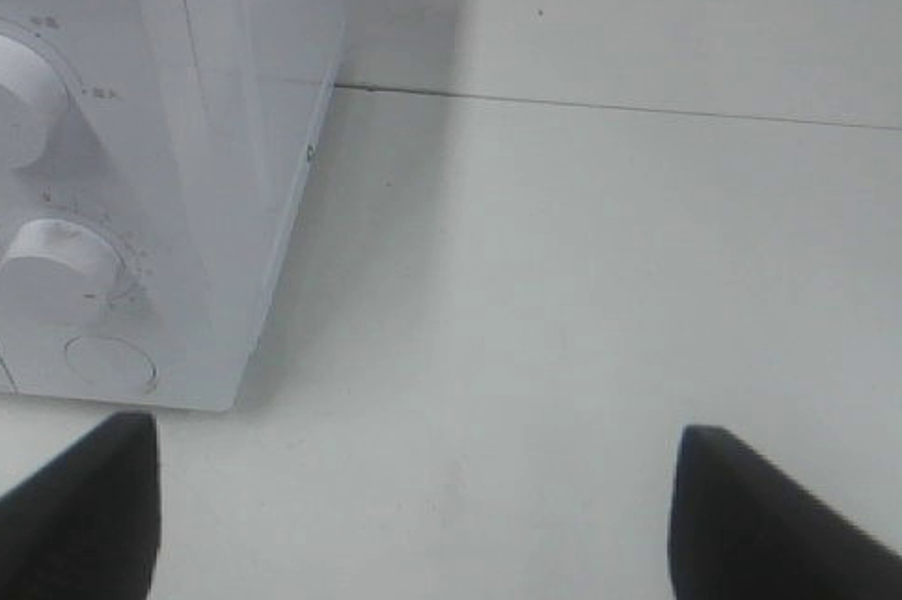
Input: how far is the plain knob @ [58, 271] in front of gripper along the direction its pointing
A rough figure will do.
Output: 7 in
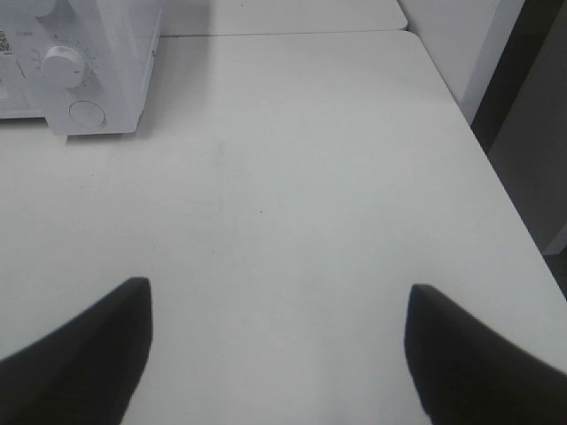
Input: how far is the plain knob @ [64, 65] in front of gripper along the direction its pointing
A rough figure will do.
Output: 13 in
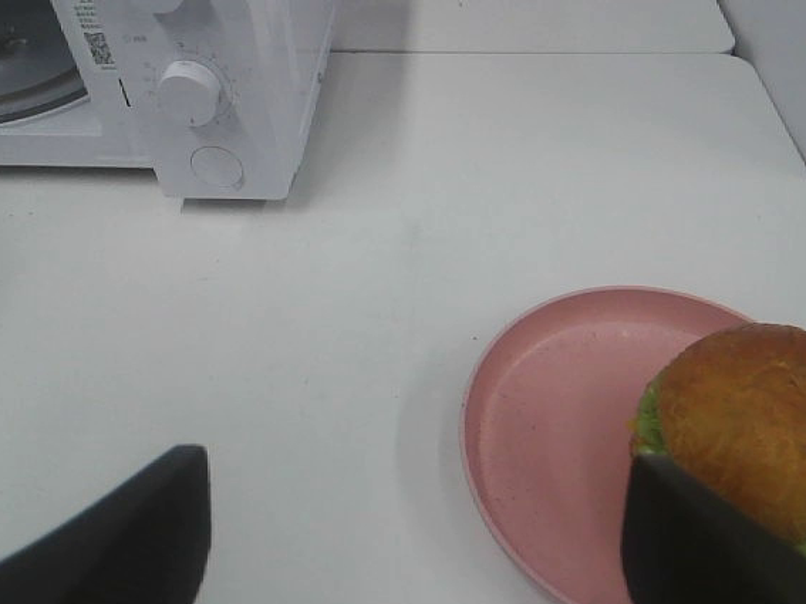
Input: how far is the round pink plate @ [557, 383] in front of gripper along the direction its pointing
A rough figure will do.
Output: 11 in
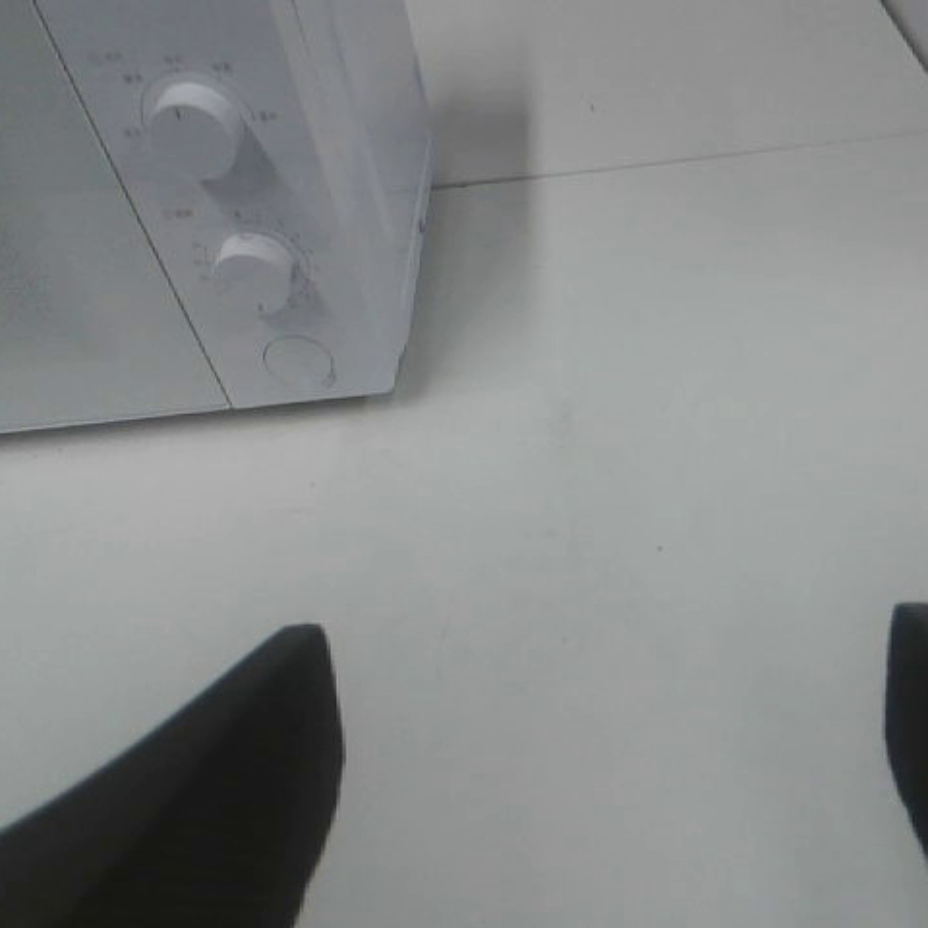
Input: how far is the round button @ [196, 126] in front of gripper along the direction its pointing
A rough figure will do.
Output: 13 in
